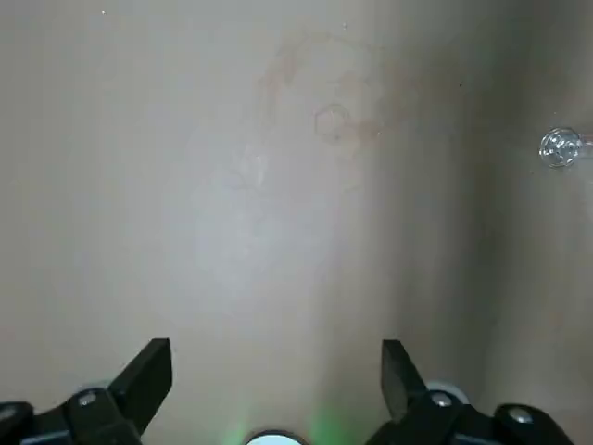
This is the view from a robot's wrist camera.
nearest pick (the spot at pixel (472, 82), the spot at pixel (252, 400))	The spot at pixel (472, 82).
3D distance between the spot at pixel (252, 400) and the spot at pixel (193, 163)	45.7 centimeters.
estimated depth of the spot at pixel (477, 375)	65.0 centimeters.
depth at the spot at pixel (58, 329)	67.5 centimeters.
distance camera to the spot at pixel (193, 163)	58.3 centimeters.
